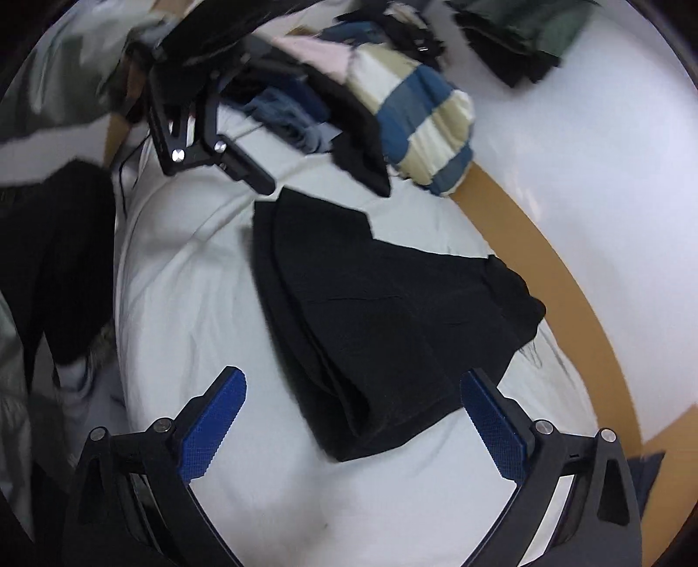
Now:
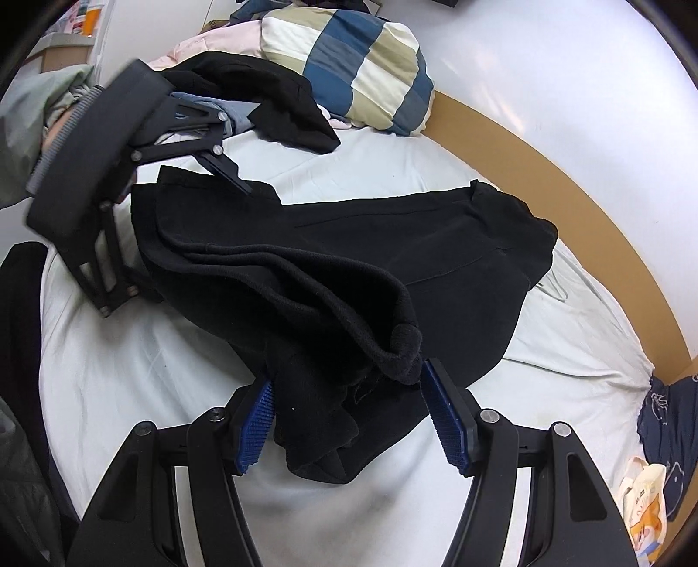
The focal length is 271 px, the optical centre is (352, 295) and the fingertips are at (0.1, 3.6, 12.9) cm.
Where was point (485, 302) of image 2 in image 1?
[488, 350]
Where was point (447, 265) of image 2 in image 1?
[467, 319]
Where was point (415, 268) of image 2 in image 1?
[446, 312]
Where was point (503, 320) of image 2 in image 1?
[499, 367]
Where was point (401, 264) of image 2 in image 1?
[437, 307]
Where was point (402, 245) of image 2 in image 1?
[439, 295]
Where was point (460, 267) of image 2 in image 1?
[474, 322]
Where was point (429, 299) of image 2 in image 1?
[454, 339]
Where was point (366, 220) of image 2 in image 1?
[418, 267]
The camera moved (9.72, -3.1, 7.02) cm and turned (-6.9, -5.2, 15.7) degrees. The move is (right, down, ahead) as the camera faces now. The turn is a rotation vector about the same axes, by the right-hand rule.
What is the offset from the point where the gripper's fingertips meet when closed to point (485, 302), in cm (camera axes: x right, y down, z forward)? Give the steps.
Same point in image 1: (488, 350)
Lens distortion: too large to triangulate
Estimated depth: about 27.4 cm
Right of the camera: about 14.7 cm
Down from the camera: about 0.7 cm
From the fingertips = (right, down, depth) - fingertips = (14.7, 0.7, 27.4) - (0.1, 3.6, 12.9) = (14.6, -2.9, 14.5) cm
Would closing now pinch that exact spot? no
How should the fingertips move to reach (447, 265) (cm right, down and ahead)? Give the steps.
Same point in image 1: (467, 319)
Lens distortion: too large to triangulate
Estimated depth: about 30.0 cm
Right of the camera: about 11.1 cm
Down from the camera: about -3.5 cm
From the fingertips = (right, down, depth) - fingertips = (11.1, -3.5, 30.0) - (0.1, 3.6, 12.9) = (11.0, -7.1, 17.1) cm
Would closing now pinch that exact spot? no
